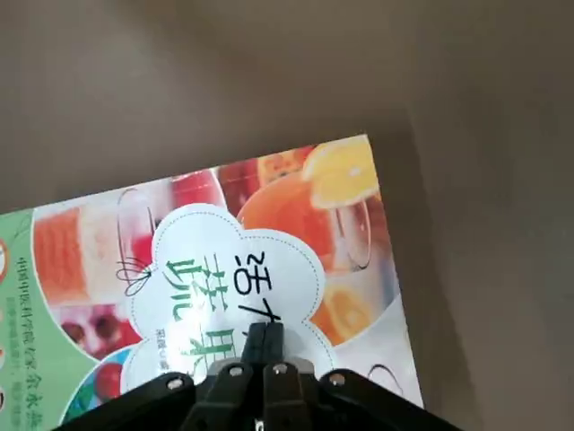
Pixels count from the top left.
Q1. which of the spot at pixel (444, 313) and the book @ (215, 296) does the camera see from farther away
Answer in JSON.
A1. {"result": "spot at pixel (444, 313)"}

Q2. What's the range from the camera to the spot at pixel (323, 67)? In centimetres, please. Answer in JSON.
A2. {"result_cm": 22.2}

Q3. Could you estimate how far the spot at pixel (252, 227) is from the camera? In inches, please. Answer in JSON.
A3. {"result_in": 6.3}

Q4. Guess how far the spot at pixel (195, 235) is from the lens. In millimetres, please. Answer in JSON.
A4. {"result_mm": 164}

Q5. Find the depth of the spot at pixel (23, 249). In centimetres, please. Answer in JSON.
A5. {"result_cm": 17.8}

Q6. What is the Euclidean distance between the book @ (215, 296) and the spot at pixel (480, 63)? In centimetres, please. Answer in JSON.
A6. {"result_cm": 20.1}

